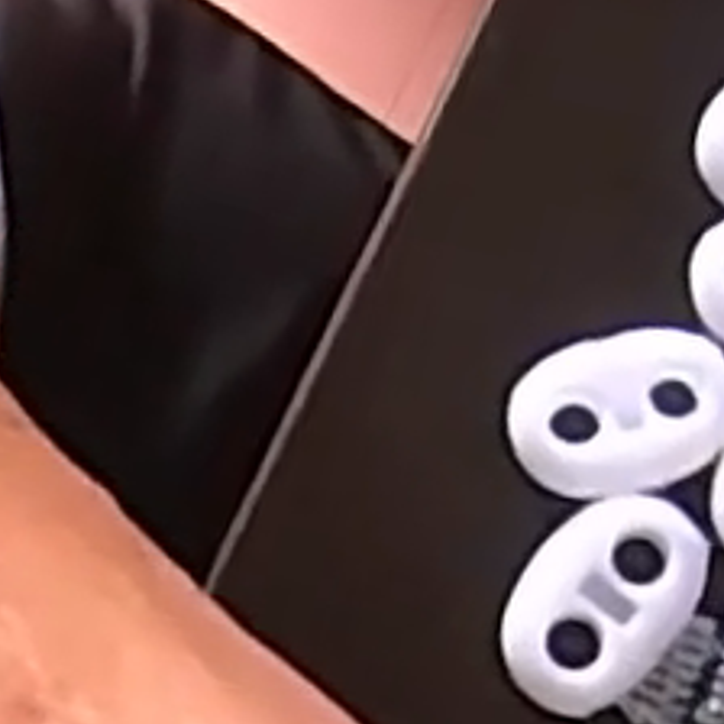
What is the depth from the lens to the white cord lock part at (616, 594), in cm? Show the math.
Edge pixels: (674, 505), (526, 697)
Actual size across the line of sight ≈ 2.3 cm
Apparent size = sqrt((674 - 526)^2 + (697 - 505)^2) = 242 px
Focal length ≈ 2020 px
Depth = focal length * actual size / apparent size = 2020 * 2.3 / 242 = 19.2 cm
